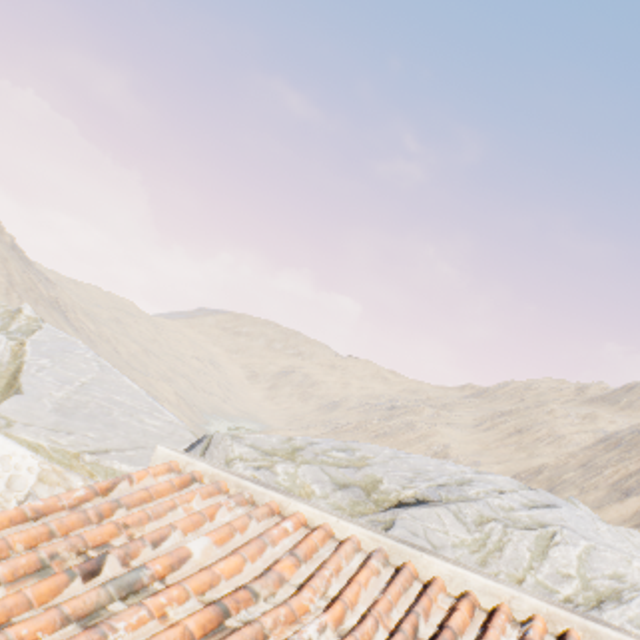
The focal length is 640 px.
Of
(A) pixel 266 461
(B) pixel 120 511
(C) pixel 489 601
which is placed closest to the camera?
(C) pixel 489 601

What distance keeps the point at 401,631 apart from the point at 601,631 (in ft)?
3.69

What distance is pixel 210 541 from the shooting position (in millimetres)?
3358

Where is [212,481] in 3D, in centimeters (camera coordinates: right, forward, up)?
(-64, 418, -104)

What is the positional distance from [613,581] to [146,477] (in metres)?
12.3

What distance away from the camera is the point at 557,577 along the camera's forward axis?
1207 centimetres

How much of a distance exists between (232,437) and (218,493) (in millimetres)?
11099

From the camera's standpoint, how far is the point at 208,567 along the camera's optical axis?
3.10 m

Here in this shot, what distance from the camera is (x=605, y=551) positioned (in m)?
13.9

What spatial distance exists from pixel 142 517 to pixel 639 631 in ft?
35.9

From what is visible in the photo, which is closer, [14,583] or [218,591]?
[14,583]

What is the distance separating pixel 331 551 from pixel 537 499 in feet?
48.3

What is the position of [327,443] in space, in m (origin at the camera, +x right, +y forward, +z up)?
(0.33, 16.61, -3.26)

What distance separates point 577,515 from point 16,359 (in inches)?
715

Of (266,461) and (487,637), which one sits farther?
(266,461)

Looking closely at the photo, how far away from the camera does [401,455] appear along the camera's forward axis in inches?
691

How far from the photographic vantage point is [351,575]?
11.0ft

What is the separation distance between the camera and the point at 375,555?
11.6 ft

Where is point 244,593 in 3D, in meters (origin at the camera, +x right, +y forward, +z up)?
(-0.31, 2.92, -1.24)

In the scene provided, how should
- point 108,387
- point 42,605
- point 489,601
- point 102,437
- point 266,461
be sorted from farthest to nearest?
1. point 108,387
2. point 102,437
3. point 266,461
4. point 489,601
5. point 42,605

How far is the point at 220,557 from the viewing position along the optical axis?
3.31 metres

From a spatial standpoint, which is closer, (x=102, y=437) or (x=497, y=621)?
(x=497, y=621)

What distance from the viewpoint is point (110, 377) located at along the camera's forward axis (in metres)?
21.9
